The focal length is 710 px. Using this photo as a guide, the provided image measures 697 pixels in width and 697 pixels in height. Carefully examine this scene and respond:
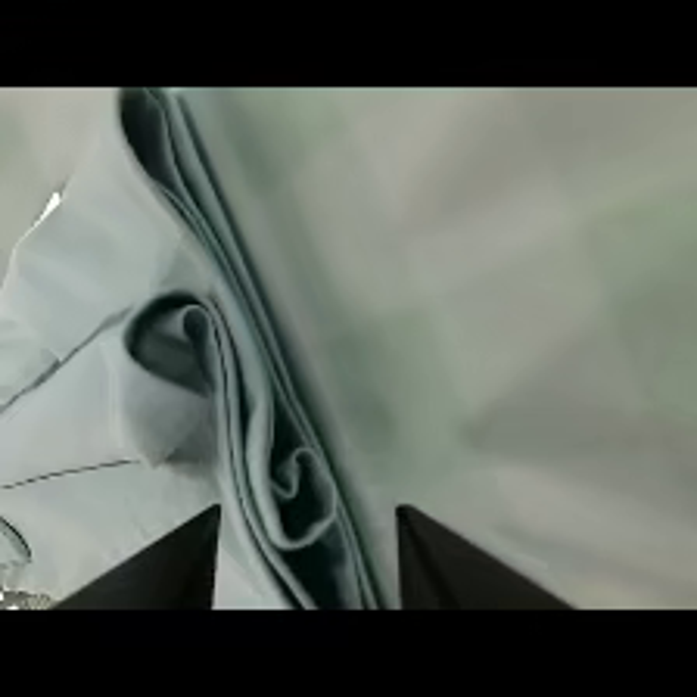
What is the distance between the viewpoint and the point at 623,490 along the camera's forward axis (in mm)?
148

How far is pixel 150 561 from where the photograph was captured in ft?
0.499

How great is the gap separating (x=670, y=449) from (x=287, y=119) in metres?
0.119

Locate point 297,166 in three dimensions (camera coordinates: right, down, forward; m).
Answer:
(-0.001, -0.058, 0.187)

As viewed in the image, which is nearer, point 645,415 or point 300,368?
point 645,415

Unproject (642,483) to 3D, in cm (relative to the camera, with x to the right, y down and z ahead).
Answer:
(6.9, 2.0, 14.4)

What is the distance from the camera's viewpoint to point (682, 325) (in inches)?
5.01

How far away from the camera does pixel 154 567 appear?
148 mm

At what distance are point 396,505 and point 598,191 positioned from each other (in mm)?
109

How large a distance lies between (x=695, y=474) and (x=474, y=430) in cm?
5.1

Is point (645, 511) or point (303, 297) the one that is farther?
point (303, 297)

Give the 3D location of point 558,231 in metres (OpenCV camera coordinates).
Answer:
(0.050, -0.030, 0.138)

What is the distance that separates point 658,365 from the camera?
0.133 metres

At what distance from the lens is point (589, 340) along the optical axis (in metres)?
0.142

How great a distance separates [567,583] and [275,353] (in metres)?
0.102

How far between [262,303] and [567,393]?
0.095 metres

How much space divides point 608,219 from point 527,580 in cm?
7.2

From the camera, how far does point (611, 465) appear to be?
0.148m

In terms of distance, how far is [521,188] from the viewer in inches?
5.49

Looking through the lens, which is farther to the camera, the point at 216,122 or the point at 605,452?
the point at 216,122

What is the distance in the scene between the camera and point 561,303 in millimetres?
143
